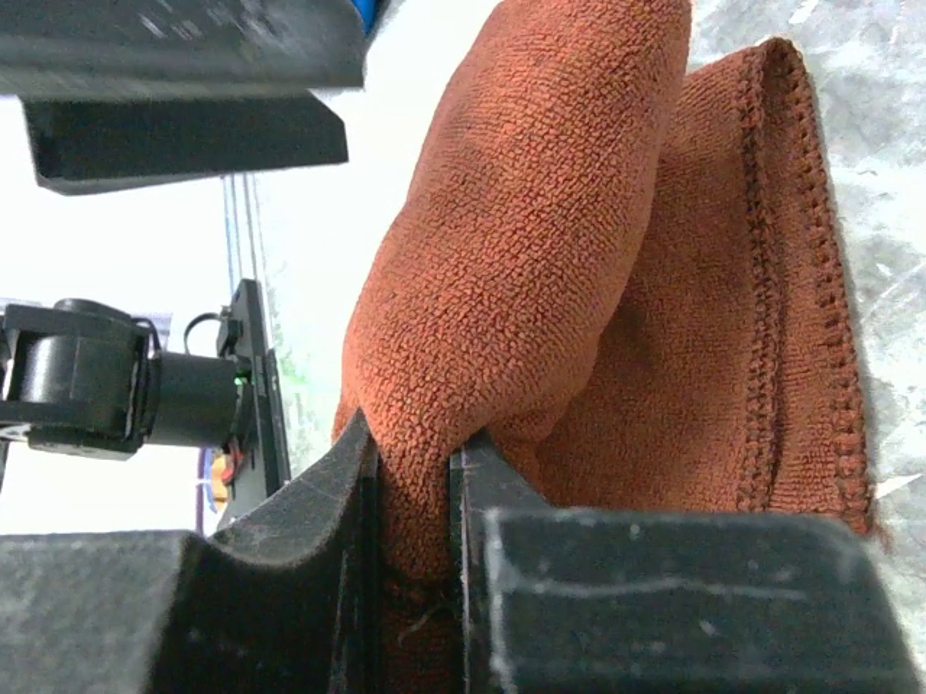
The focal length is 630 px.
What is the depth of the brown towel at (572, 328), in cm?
13.2
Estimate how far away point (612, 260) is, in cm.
12.0
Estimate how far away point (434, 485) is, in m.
0.097
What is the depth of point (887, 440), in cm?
12.3
